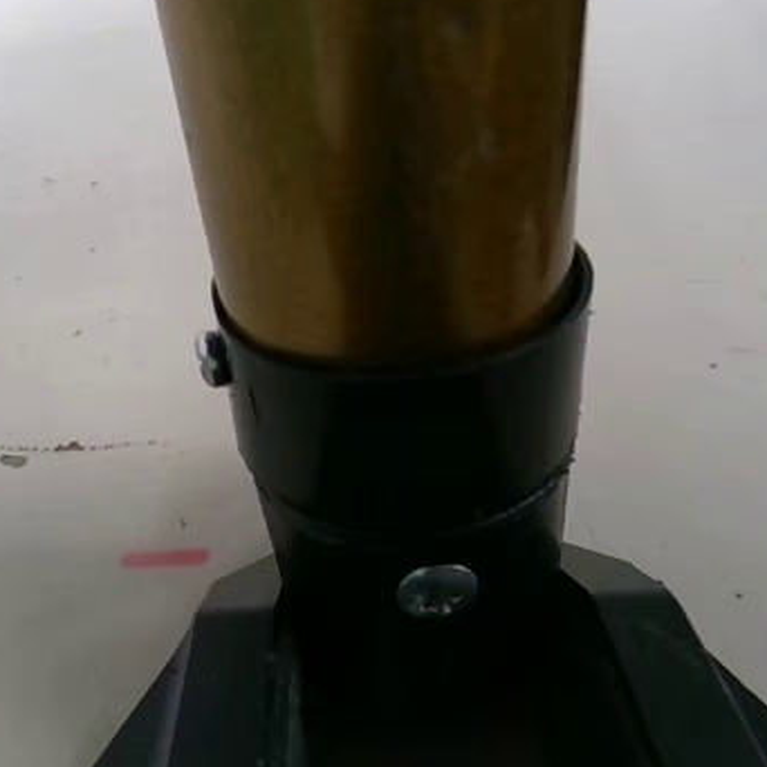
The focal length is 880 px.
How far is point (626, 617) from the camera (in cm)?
7.2
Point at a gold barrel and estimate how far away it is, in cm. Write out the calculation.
Position in the image: (404, 151)
Edge pixels: (191, 156), (573, 156)
Size in pixels = 573 − 191 = 382 px
True size ≈ 2.6 cm
Distance = focal length × true size ÷ size in pixels = 880 × 2.6 ÷ 382 = 6.0 cm
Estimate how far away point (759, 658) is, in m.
0.097
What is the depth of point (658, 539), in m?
0.108
